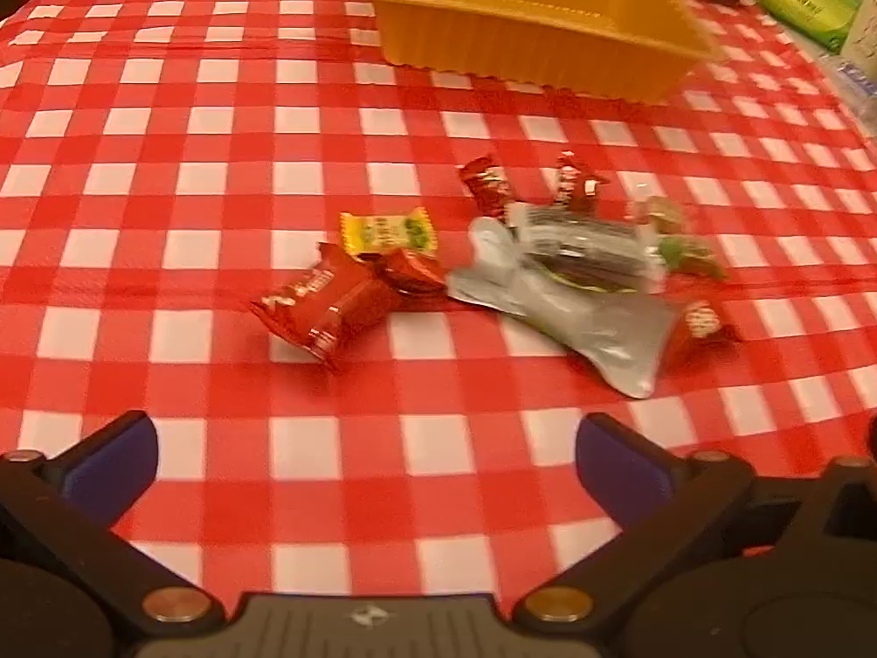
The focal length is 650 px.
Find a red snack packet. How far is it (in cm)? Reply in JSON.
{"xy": [489, 185], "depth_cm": 35.7}
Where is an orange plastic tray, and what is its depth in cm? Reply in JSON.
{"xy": [548, 27], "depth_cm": 40.2}
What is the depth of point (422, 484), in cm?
25.5
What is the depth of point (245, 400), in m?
0.274
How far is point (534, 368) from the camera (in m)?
0.298
